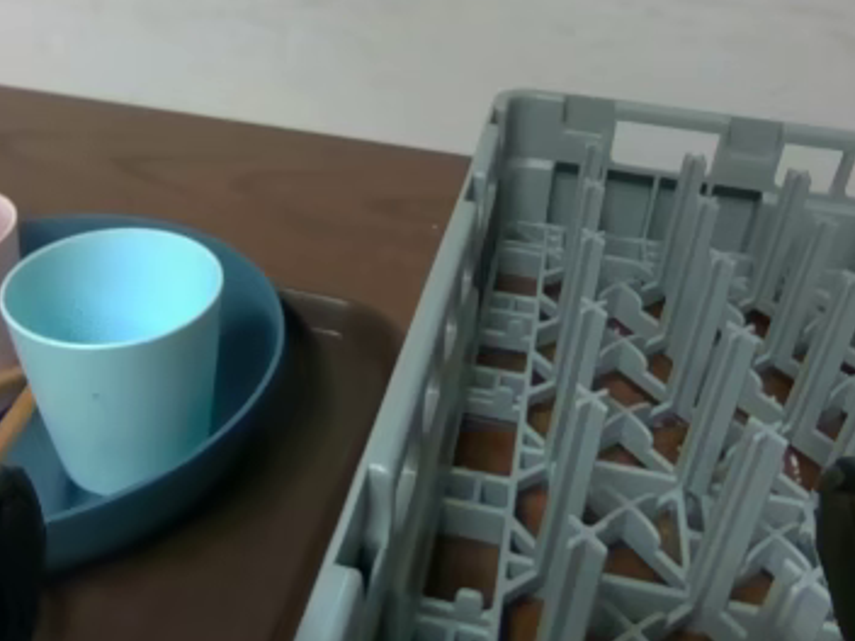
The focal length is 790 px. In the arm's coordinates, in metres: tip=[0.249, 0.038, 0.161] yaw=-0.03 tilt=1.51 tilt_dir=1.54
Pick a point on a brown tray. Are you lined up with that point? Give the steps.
Brown tray: pixel (180, 613)
Where the gripper would land if lowered vertically: below the picture
Error right in the picture ≈ -0.072 m
Error up in the picture ≈ 0.110 m
Picture right, in the arm's axes = (cos(yaw), sin(yaw)) = (cos(-0.03), sin(-0.03)) = (1.000, -0.030)
Picture up, in the arm's axes = (-sin(yaw), cos(yaw)) = (0.030, 1.000)
Move = error right * picture right + error up * picture up = -0.072 * (1.000, -0.030) + 0.110 * (0.030, 1.000) = (-0.069, 0.112) m
New position = tip + move = (0.249, 0.038) + (-0.069, 0.112) = (0.180, 0.150) m
Distance to move = sqrt((-0.069)^2 + 0.112^2) = 0.132 m
Lined up (within 0.02 m)? 0.132 >= 0.02, so no
